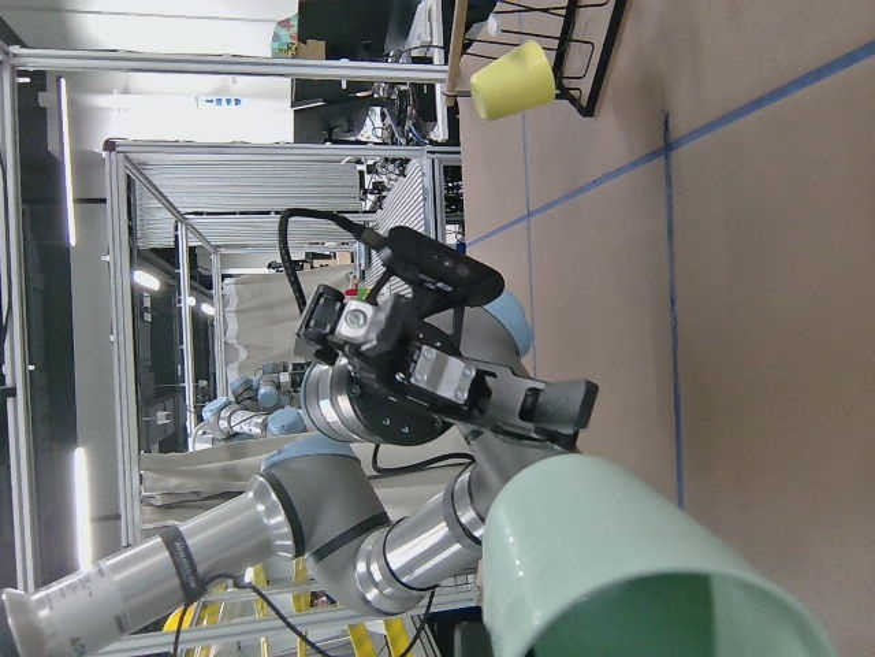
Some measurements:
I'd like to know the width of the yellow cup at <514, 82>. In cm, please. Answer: I'd say 6.4 cm.
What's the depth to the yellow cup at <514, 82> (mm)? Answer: Approximately 731 mm.
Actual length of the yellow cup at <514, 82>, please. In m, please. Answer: Approximately 0.095 m.
